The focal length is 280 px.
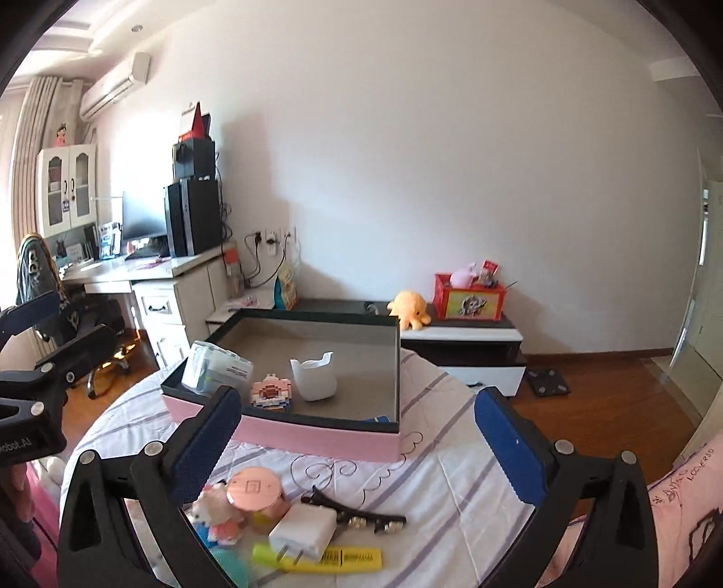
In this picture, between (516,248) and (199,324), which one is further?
(516,248)

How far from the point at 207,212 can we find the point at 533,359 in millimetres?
2064

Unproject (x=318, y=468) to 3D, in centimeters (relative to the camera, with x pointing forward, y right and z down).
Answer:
(24.6, -3.8, 15.8)

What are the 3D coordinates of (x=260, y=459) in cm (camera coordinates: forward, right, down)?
(25.1, -10.1, 15.7)

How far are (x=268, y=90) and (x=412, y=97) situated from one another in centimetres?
75.4

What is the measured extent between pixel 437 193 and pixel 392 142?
33.6 cm

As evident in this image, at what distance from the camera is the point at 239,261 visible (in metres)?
1.44

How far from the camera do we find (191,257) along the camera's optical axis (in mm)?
1116

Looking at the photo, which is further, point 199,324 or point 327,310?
point 327,310

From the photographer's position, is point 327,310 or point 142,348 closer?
point 327,310

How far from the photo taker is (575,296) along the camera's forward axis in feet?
4.38

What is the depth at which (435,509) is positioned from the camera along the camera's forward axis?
19.4 cm

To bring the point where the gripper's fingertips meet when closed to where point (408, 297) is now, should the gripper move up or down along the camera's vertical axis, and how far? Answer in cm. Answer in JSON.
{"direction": "up", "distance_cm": 9.0}

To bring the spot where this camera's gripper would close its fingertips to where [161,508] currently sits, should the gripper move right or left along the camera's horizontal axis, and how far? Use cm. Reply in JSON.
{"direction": "left", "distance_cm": 4.4}

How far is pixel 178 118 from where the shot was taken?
1.15m

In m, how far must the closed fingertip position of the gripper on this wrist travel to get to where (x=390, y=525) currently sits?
0.15

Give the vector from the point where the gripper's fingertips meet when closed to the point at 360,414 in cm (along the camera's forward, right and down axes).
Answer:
(18.6, 0.4, 8.7)

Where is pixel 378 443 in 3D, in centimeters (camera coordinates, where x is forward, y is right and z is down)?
(24.2, 2.1, 12.6)

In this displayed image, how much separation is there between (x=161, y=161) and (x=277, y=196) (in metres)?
0.91

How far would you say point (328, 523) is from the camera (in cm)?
17.0

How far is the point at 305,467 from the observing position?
247mm

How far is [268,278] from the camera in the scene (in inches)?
57.76

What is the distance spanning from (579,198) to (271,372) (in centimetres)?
173.7

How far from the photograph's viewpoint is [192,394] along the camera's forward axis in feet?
0.85

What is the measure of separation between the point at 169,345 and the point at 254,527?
1216mm
